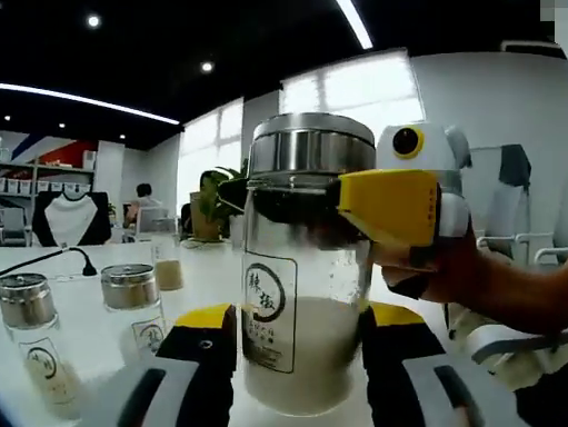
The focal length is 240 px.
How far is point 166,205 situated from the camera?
4.28 meters

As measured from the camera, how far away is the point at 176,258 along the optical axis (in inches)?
14.30

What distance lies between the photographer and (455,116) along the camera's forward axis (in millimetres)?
1678

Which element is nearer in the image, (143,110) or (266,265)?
(266,265)

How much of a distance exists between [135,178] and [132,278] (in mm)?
5446

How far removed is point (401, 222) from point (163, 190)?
4967mm

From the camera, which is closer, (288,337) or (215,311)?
(288,337)

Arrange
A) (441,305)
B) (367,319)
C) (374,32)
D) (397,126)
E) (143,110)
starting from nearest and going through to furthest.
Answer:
1. (367,319)
2. (397,126)
3. (441,305)
4. (374,32)
5. (143,110)

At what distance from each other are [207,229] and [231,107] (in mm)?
2915

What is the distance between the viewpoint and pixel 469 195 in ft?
4.92

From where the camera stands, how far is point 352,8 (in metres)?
1.33

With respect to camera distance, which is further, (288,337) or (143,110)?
(143,110)

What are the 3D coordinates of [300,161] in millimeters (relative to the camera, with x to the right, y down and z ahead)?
(5, -16, 71)

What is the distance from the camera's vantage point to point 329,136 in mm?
70

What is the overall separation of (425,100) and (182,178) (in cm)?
395.3

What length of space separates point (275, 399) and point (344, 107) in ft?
8.93

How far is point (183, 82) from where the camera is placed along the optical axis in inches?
117.81

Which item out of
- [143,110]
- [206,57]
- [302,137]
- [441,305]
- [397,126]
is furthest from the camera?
[143,110]

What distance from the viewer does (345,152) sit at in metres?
0.07

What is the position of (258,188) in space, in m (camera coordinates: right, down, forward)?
(-0.009, -0.009, 0.080)

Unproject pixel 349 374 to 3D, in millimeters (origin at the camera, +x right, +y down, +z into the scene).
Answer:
(28, 72, 84)

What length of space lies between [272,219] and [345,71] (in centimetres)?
292.6

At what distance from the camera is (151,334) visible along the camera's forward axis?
124 mm
